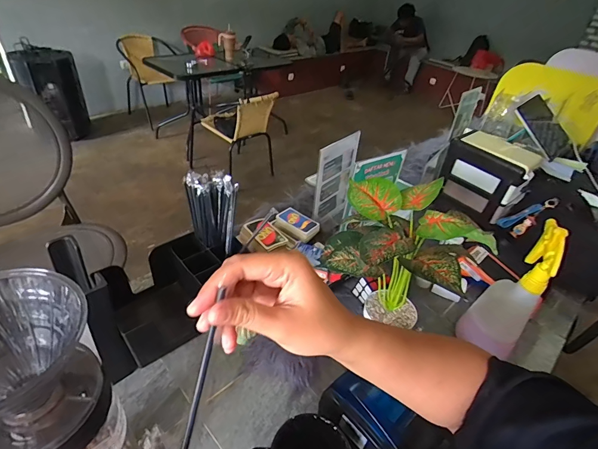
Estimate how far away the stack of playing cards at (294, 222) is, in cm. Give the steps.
Endpoints: (277, 214), (315, 236)
Real size ≈ 9.6 cm
Size in pixels = √((315 − 277)² + (236 − 214)²) = 44 px
Focal length ≈ 350 px
Distance from the camera = focal length × real size ÷ size in pixels = 350 × 9.6 ÷ 44 = 76.4 cm
